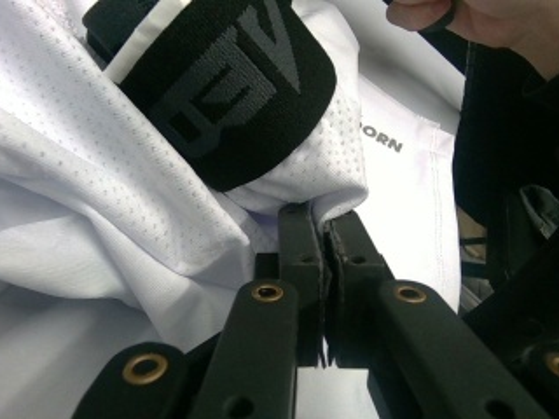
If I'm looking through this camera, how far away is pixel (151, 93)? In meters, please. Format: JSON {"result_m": 0.092}
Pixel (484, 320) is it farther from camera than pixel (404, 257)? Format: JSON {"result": true}
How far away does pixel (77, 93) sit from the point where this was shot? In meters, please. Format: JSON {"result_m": 0.077}
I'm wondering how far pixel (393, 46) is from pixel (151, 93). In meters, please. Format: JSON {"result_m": 0.260}
